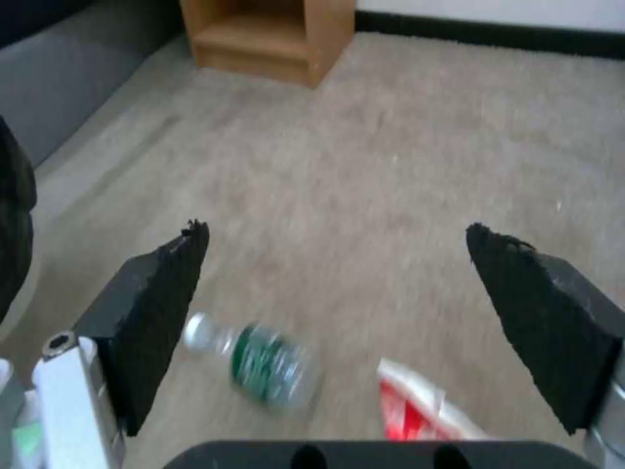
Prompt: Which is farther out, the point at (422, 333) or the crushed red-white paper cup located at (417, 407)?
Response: The point at (422, 333)

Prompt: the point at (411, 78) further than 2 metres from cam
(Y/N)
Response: N

